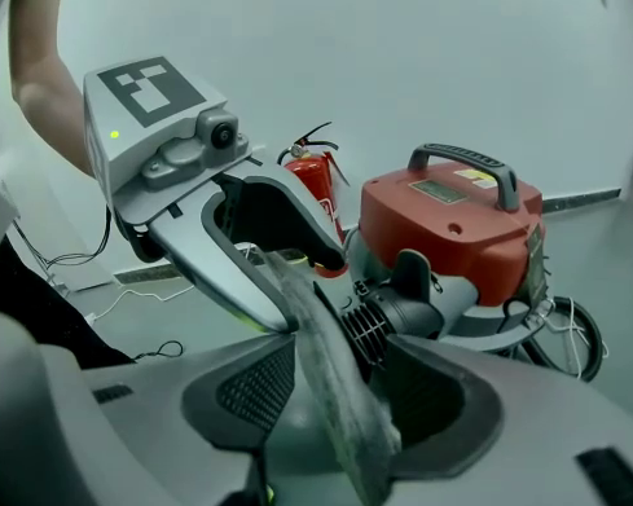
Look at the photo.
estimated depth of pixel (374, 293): 165 mm
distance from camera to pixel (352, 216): 678 mm
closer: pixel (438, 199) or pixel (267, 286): pixel (267, 286)
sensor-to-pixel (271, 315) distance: 95 mm
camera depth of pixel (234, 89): 417 mm
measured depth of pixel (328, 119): 471 mm
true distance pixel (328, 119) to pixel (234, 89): 274 mm
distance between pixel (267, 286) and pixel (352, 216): 614 mm
